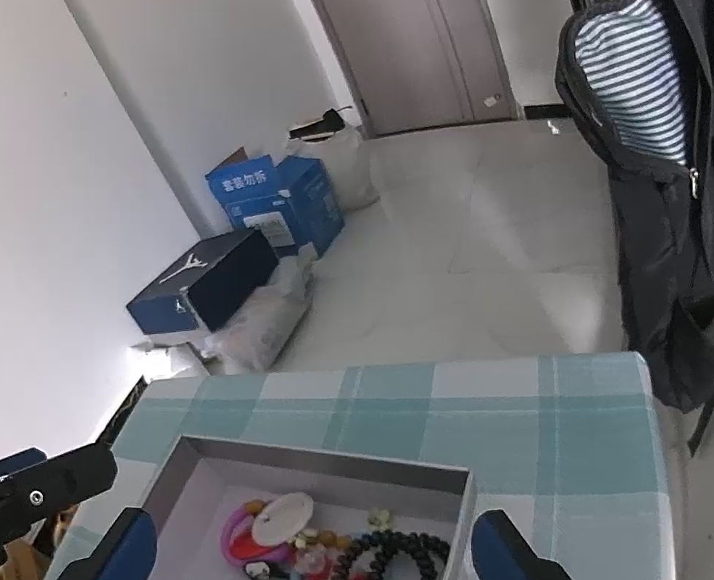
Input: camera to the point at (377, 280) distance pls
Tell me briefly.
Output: Around 1.25 m.
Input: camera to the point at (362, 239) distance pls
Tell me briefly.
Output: Around 1.47 m.
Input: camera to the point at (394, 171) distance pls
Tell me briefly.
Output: Around 1.92 m.
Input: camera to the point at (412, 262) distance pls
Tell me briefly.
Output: Around 1.28 m.
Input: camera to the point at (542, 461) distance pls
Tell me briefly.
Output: Around 0.23 m.
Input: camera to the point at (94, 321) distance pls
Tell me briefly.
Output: Around 1.00 m.
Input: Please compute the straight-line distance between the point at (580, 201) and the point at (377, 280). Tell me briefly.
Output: Roughly 0.72 m.
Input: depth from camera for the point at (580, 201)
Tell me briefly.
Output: Looks like 1.31 m.
